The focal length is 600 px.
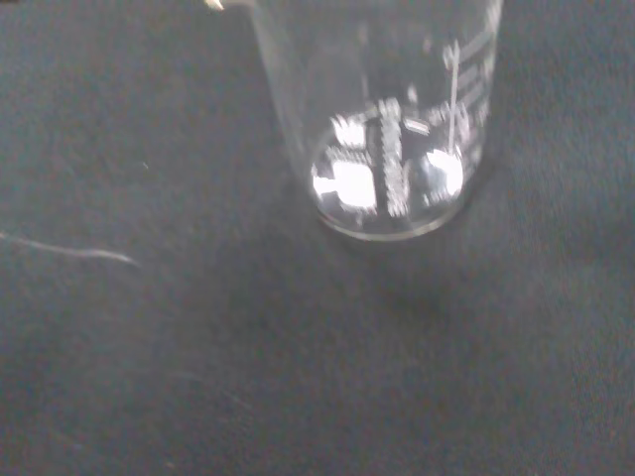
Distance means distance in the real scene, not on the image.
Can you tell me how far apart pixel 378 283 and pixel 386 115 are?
5.7 cm

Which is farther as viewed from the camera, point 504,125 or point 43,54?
point 43,54

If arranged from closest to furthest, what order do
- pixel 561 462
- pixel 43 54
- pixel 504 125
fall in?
pixel 561 462 → pixel 504 125 → pixel 43 54

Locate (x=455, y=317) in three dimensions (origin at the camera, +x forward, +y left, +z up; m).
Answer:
(0.185, -0.041, -0.024)

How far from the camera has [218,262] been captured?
20.9cm

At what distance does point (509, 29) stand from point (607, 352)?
142mm

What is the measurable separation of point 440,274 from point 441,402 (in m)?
0.04

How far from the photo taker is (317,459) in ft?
0.55

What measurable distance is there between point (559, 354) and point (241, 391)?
0.09 metres

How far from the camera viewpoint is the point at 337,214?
7.99 inches

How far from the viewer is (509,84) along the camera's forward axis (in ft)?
0.77

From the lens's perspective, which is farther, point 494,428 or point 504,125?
point 504,125

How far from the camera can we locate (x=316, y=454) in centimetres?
16.8

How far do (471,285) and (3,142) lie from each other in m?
0.20

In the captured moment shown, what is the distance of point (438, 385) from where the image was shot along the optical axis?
0.17m

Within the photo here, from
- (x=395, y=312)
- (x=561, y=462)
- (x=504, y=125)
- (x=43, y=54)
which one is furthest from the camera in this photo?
(x=43, y=54)

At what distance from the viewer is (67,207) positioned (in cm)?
23.2

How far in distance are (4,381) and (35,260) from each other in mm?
46

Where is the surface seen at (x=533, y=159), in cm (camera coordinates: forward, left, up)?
(21.4, -7.5, 2.8)

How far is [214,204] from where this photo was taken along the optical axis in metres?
0.22

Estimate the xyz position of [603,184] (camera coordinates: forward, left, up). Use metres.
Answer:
(0.204, -0.095, 0.018)

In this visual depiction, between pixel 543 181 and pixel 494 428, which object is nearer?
pixel 494 428

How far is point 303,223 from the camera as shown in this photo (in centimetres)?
21.3
